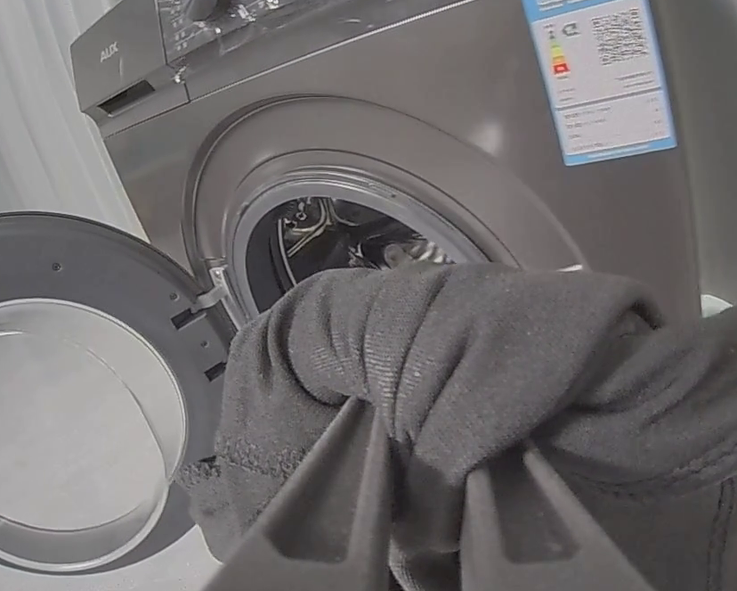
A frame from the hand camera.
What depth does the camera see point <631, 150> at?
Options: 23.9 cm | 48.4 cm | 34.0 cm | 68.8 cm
23.9 cm
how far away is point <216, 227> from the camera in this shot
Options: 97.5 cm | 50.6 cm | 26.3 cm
50.6 cm
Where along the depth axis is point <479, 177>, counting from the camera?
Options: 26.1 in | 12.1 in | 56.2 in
12.1 in
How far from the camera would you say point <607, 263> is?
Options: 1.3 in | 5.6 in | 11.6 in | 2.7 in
11.6 in
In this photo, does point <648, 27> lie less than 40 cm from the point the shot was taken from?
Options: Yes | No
Yes
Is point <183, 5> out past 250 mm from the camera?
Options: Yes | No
Yes
